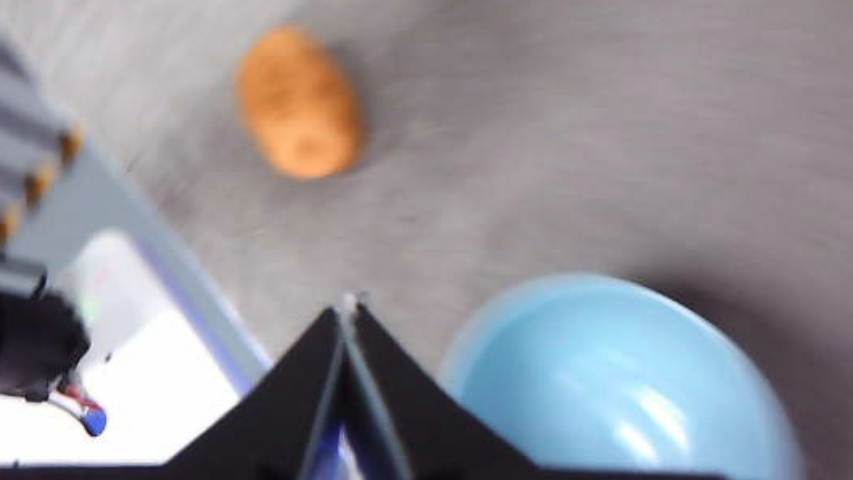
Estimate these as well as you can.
### Suppose the blue bowl at pixel (x=593, y=371) gets nudged to the left in the picture; would it end up more centred?
Yes

### Would swinging the camera left bring the blue bowl at pixel (x=593, y=371) closer to the middle of the image?
No

